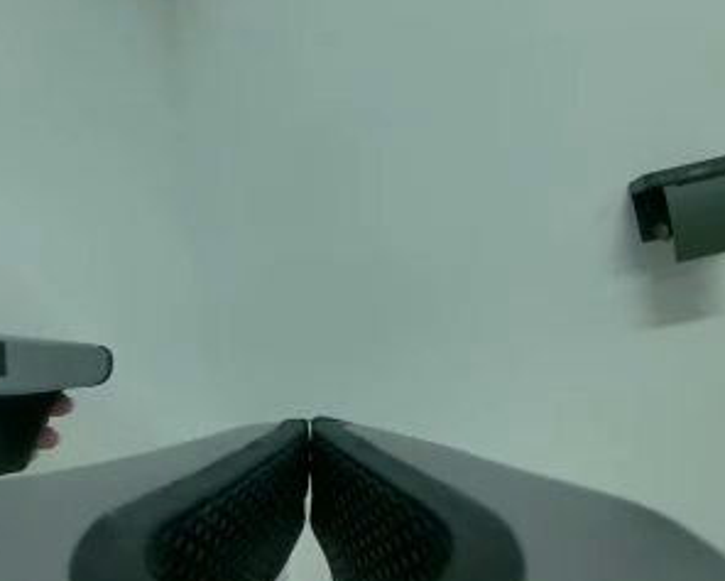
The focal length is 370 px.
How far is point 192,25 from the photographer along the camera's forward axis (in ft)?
2.903

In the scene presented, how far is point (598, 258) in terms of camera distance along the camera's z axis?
0.582 metres

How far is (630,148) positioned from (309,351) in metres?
0.745

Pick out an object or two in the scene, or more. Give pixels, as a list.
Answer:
- dark paper holder (696, 207)

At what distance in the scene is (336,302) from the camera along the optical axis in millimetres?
797

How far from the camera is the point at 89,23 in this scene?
666mm

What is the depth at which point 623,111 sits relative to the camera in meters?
0.523

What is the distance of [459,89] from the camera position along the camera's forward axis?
2.070 feet

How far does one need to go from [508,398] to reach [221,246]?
0.744 metres

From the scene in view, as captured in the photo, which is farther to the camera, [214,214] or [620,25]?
[214,214]

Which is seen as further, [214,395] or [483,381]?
[214,395]

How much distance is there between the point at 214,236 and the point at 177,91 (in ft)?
1.613

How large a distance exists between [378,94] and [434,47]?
0.488 feet

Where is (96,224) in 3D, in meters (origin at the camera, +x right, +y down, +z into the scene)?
(-0.613, -0.135, 0.718)

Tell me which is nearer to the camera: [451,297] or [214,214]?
[451,297]

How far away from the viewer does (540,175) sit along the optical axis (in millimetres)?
601

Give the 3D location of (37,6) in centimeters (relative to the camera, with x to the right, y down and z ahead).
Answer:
(-79.6, -67.5, 53.2)

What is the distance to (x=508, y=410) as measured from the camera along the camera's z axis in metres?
0.677
